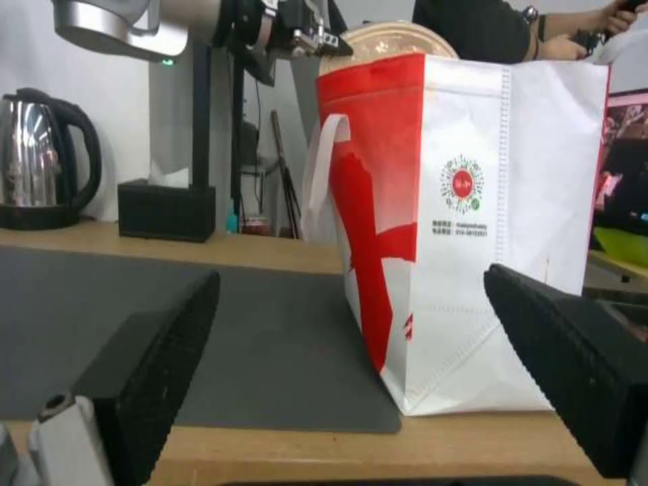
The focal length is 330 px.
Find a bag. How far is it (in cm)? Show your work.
Position in the image: (455, 166)
Opposite edges: (303, 215), (587, 250)
Apparent size = √((587 - 303)² + (250 - 215)²) = 286 px
Real size ≈ 30.4 cm
Depth = focal length × real size / apparent size = 330 × 30.4 / 286 = 35.1 cm
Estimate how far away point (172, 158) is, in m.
1.008
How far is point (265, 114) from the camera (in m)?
2.929
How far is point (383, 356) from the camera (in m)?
0.374
